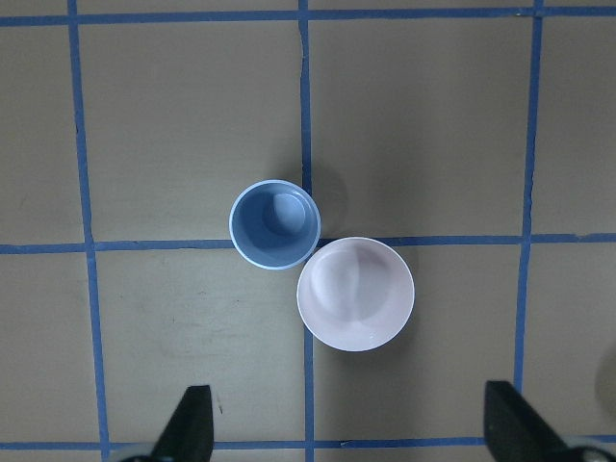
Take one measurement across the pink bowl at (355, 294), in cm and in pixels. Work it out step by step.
Physical size ≈ 11.9 cm
Edges: (314, 335), (397, 253)
Size in pixels = sqrt((397 - 314)^2 + (335 - 253)^2) = 117 px
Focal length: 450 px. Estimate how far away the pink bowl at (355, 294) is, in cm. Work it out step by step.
Distance = focal length * physical size / size in pixels = 450 * 11.9 / 117 = 45.8 cm
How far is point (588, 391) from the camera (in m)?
0.508
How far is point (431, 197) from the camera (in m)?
0.482
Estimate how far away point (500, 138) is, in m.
0.473
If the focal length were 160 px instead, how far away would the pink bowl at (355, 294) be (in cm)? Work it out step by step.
Distance = focal length * physical size / size in pixels = 160 * 11.9 / 117 = 16.3 cm
